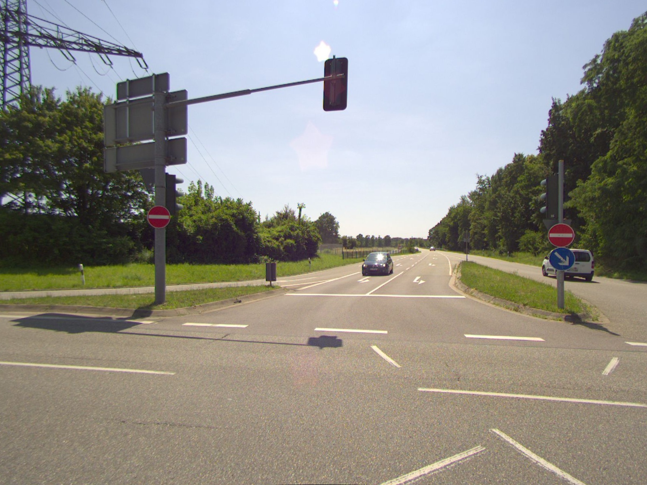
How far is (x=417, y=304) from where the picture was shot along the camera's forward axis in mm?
11544

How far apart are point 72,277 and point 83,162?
26.3 ft

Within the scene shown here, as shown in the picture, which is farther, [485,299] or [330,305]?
[485,299]

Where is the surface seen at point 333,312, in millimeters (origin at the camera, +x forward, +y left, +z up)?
(9793, -232, -1652)

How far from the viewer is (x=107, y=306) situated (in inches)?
395

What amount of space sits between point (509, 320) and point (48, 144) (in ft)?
87.9

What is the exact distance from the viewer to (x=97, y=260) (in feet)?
80.5

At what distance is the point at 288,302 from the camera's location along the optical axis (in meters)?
11.6

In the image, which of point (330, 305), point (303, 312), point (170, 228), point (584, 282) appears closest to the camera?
point (303, 312)

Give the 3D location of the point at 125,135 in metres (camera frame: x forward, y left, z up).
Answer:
(11.87, 5.89, 3.05)

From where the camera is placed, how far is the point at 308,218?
4244 cm

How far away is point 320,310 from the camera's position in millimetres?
10092

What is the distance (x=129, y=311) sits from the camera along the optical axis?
32.5ft

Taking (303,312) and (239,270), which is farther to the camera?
(239,270)

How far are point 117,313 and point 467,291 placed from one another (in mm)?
11449

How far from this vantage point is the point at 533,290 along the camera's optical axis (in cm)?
1318

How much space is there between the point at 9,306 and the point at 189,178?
28.1m

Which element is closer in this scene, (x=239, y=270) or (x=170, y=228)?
(x=239, y=270)

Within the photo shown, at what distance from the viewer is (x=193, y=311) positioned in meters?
9.94

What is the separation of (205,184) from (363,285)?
89.7ft

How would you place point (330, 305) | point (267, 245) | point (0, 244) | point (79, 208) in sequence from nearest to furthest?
1. point (330, 305)
2. point (0, 244)
3. point (79, 208)
4. point (267, 245)

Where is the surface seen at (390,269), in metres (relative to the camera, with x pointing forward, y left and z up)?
(28.47, -4.82, -1.85)

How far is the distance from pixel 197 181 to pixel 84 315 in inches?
1243
